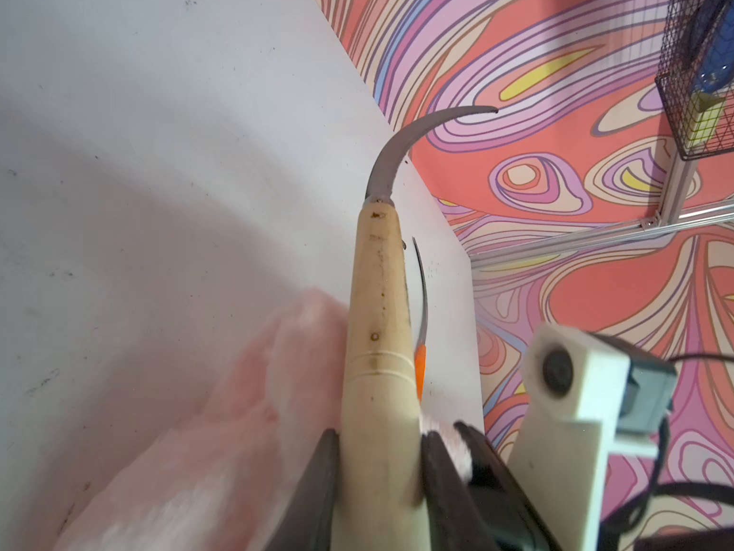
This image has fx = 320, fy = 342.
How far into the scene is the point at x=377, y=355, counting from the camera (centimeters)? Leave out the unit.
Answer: 10.3
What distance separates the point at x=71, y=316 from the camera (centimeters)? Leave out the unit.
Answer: 15.0
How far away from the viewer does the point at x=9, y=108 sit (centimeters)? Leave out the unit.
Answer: 14.3
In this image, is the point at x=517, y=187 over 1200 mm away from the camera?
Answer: No
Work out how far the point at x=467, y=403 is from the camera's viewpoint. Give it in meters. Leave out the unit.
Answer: 0.647
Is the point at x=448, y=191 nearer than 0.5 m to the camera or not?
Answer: No
